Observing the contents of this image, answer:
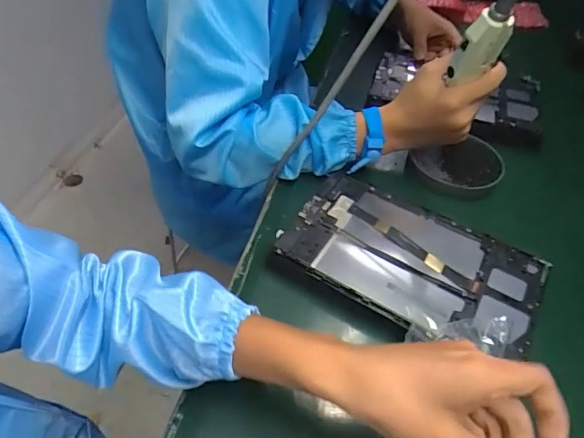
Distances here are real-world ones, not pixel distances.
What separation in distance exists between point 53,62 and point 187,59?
122.2 centimetres

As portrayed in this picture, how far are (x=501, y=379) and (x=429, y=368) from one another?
3.8cm

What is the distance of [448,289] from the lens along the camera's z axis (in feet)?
1.399

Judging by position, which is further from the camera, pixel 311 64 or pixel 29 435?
pixel 311 64

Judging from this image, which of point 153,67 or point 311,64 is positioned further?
point 311,64

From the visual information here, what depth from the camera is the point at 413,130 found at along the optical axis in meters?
0.524

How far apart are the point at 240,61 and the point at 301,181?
0.159 meters

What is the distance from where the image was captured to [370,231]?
0.470 m

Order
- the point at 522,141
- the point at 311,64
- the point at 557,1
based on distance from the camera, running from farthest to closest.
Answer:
the point at 557,1
the point at 311,64
the point at 522,141

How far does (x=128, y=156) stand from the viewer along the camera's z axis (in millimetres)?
1672

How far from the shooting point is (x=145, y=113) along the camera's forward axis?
0.719 m

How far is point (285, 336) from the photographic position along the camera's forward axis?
0.300m

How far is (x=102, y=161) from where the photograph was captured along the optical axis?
1699mm

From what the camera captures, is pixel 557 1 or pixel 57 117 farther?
pixel 57 117

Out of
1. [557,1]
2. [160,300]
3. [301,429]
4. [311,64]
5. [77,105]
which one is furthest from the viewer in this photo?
[77,105]

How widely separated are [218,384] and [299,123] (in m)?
0.307

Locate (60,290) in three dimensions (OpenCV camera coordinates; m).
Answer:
(-0.168, 0.052, 0.306)

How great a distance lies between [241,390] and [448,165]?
1.285 ft

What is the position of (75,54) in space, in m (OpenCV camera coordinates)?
(-0.708, -0.537, 1.389)

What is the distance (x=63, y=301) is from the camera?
30.9 cm

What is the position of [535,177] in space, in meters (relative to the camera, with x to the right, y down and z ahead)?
(0.302, -0.052, 0.569)

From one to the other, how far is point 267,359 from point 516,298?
0.262 m

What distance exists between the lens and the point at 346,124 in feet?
1.752
